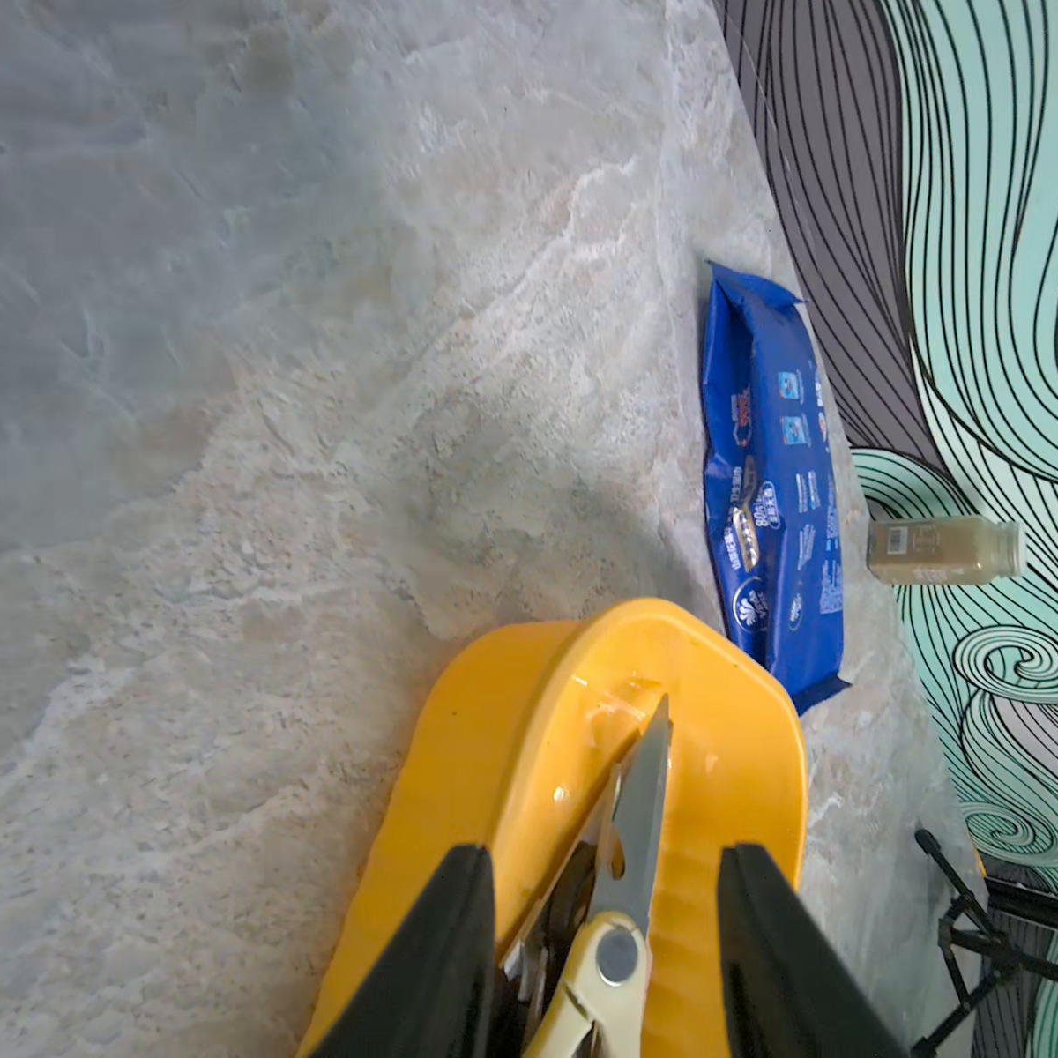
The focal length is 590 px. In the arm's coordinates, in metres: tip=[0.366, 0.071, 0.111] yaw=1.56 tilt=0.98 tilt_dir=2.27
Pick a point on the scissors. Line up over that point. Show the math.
Scissors: at (579, 960)
Going straight down, the gripper lands at: (327, 764)
Gap right in the image ≈ 0.073 m
Gap up in the image ≈ -0.068 m
Image right, in the arm's axes = (cos(yaw), sin(yaw)) = (cos(1.56), sin(1.56)) = (0.011, 1.000)
Image up, in the arm's axes = (-sin(yaw), cos(yaw)) = (-1.000, 0.011)
Move = gap right × image right + gap up × image up = 0.073 × (0.011, 1.000) + (-0.068) × (-1.000, 0.011) = (0.069, 0.072) m
New position = tip + move = (0.366, 0.071) + (0.069, 0.072) = (0.435, 0.143) m
Length of the move = √(0.069² + 0.072²) = 0.100 m
Lined up before the move (within 0.02 m)? 0.100 ≥ 0.02, so no
